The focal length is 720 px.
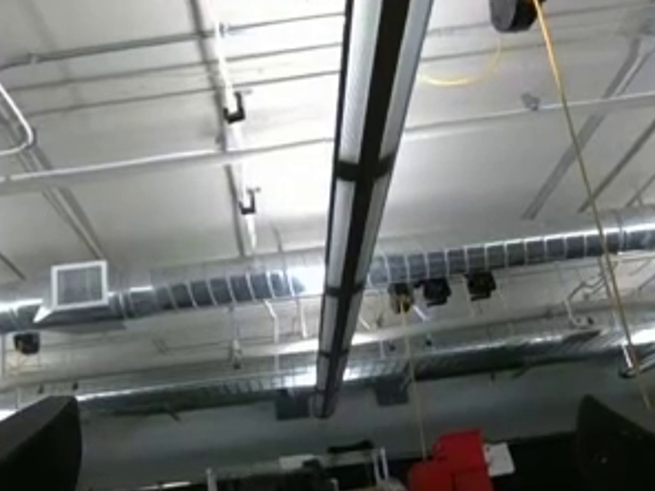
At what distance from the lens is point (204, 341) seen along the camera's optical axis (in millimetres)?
4768

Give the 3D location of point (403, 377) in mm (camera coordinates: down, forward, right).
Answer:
(980, 5255, 549)

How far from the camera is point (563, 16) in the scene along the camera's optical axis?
2.79 m

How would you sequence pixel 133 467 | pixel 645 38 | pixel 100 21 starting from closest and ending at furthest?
pixel 100 21
pixel 645 38
pixel 133 467

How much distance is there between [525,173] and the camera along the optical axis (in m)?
3.72

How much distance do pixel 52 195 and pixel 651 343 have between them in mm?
4486

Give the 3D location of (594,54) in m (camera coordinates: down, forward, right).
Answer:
(-0.756, 3.013, 1.052)

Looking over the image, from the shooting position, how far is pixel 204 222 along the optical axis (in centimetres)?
365.9

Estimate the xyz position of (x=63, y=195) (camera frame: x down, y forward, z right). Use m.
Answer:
(-0.233, 3.250, -1.246)

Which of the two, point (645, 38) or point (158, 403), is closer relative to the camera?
point (645, 38)

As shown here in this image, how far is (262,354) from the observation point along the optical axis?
4826mm

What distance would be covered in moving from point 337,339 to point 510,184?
127.6 centimetres

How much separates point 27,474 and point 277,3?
2.54 m

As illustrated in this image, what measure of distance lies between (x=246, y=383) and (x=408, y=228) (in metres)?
1.65

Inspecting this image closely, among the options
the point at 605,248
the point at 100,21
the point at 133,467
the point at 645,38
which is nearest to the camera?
the point at 100,21

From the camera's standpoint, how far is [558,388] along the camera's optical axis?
545.5 cm

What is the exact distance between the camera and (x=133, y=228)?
3594 millimetres

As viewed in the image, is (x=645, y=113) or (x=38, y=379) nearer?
(x=645, y=113)

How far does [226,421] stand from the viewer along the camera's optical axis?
5164mm

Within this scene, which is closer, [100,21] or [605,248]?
[100,21]

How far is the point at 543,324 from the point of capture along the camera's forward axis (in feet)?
16.40

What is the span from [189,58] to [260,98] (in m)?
0.36

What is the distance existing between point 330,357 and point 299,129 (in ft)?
5.89
